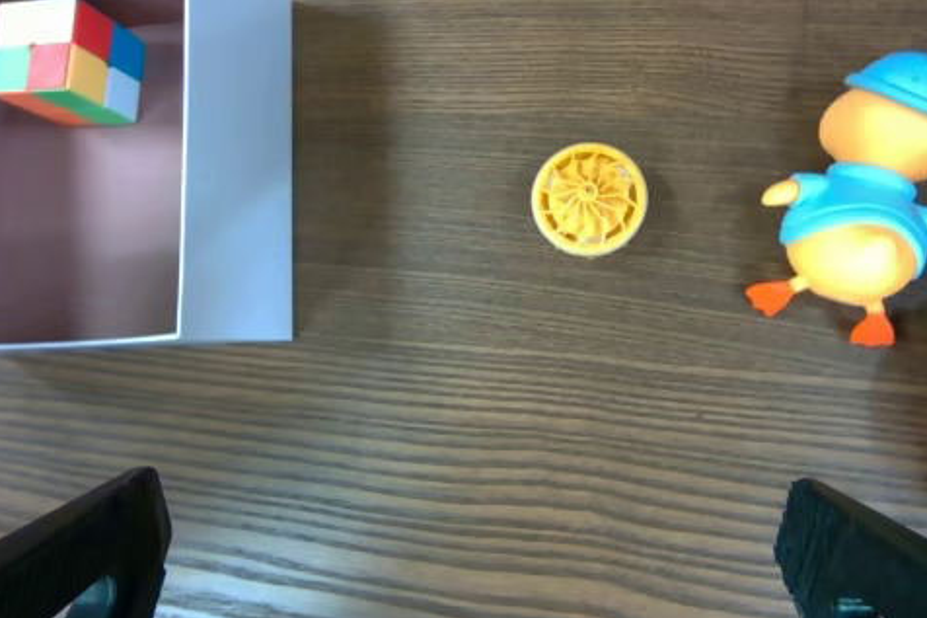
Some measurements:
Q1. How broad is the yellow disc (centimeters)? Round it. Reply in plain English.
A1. The yellow disc: about 5 centimetres.

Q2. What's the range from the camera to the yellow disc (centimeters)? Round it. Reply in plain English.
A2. Somewhere near 28 centimetres.

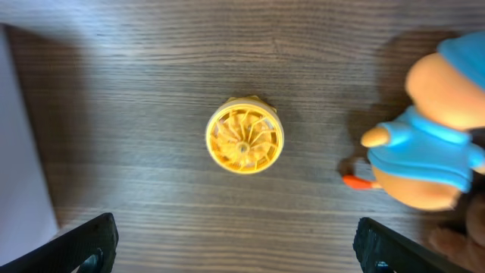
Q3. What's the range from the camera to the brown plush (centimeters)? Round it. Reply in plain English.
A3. Somewhere near 18 centimetres.

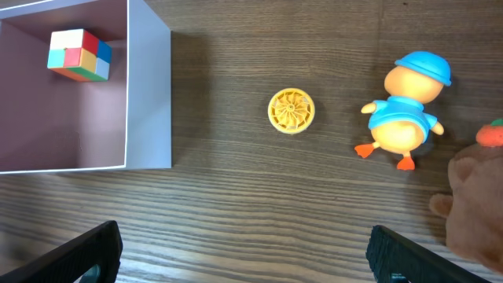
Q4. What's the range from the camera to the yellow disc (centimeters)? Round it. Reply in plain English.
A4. Somewhere near 28 centimetres.

